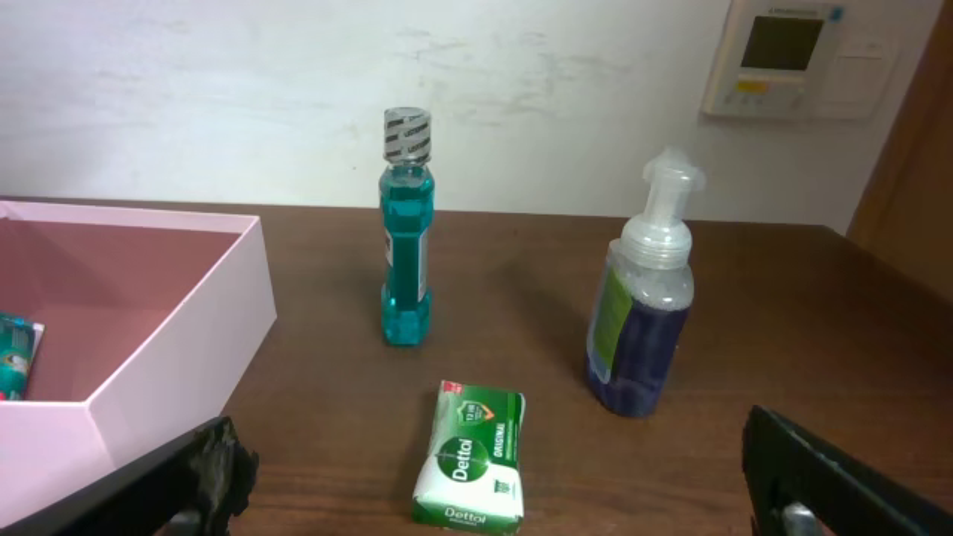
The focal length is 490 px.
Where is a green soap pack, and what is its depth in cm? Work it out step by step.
Pixel: (468, 492)
Endpoints: (428, 451), (516, 466)
Size in the image = sqrt((516 - 428)^2 + (466 - 451)^2) = 89 px
Physical size ≈ 4.8 cm
Depth = focal length * physical size / size in the image = 490 * 4.8 / 89 = 26.4 cm
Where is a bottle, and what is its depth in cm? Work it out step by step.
Pixel: (646, 289)
Endpoints: (604, 271), (692, 293)
Size in the image = sqrt((692 - 604)^2 + (293 - 271)^2) = 91 px
Physical size ≈ 5.5 cm
Depth = focal length * physical size / size in the image = 490 * 5.5 / 91 = 29.6 cm
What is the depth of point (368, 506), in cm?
26.3
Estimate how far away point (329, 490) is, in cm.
27.1
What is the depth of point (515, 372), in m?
0.368
